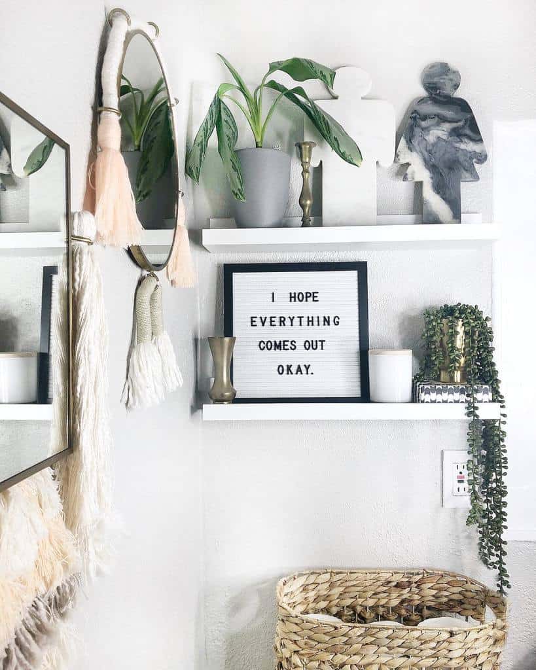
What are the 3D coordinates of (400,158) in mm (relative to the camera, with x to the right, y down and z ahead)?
(318, -425, 1427)

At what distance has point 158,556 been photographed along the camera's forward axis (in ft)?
3.48

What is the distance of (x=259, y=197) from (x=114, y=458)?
74 cm

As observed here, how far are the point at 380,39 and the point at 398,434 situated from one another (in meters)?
0.98

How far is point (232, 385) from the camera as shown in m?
1.46

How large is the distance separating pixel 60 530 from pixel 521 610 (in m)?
1.28

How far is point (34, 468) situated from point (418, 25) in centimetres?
142

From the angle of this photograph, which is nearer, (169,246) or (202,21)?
(169,246)

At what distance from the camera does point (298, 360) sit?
146 centimetres

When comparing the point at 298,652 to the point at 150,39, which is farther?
the point at 298,652

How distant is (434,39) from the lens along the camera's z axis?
1.46 meters

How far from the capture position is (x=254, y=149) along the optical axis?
1.34 meters

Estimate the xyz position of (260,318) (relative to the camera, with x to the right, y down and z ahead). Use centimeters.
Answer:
(-2, -4, 148)

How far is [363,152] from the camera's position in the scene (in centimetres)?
143

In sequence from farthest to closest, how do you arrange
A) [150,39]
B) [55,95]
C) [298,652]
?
1. [298,652]
2. [150,39]
3. [55,95]

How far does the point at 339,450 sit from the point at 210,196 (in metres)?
0.72

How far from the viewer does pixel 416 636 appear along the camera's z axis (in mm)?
1161

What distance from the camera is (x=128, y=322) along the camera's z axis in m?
0.89

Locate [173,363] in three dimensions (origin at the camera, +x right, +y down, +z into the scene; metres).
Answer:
(-0.16, 0.05, 1.02)

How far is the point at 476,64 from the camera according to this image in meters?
1.45

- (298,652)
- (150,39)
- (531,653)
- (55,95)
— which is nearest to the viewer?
(55,95)

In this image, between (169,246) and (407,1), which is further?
(407,1)

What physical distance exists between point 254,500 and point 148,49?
1055 millimetres
